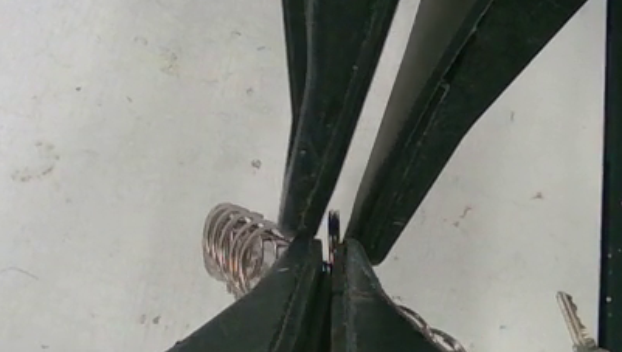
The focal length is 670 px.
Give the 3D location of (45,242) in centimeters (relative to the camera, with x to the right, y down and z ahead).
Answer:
(-13.0, 3.3, 33.9)

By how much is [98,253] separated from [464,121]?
10.04 inches

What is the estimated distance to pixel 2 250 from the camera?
0.336m

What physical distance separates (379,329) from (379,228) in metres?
0.051

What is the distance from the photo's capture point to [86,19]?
387mm

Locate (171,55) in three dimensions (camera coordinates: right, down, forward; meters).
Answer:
(-0.078, -0.068, 0.382)

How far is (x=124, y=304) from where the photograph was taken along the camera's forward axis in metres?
0.331

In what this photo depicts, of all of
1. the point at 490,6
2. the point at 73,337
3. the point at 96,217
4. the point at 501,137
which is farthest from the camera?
the point at 501,137

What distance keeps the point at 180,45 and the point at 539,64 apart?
0.213 m

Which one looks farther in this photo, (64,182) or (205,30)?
(205,30)

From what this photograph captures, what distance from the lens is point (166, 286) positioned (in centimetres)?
33.5

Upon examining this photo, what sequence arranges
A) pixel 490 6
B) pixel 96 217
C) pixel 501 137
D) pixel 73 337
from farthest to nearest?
1. pixel 501 137
2. pixel 96 217
3. pixel 73 337
4. pixel 490 6

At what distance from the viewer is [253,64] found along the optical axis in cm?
38.4

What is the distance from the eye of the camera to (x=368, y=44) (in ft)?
0.399

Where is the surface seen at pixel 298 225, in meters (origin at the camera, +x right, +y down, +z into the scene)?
(-0.002, 0.011, 0.145)

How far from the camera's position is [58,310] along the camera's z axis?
1.074ft

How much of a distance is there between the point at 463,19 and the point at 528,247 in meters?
0.267

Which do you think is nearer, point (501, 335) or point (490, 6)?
point (490, 6)

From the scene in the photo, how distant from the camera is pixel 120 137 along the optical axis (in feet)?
1.188

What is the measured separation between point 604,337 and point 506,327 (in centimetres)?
5.4

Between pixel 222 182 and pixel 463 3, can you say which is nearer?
pixel 463 3

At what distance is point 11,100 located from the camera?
365mm

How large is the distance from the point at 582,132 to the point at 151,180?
0.246 m
